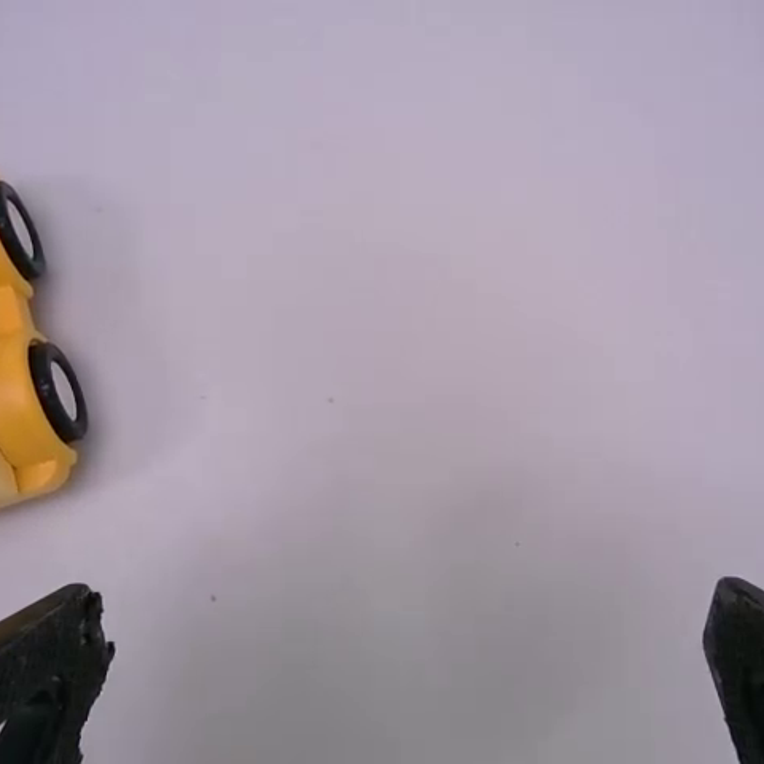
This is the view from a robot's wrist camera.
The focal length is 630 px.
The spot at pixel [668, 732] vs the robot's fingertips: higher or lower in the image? lower
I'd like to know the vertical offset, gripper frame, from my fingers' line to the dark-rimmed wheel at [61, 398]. up by 0.2 inches
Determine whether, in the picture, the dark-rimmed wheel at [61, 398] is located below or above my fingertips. above
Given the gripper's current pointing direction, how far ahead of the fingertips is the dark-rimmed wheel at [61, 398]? about 2.5 inches
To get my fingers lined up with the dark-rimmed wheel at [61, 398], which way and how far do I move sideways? left by 3.3 inches
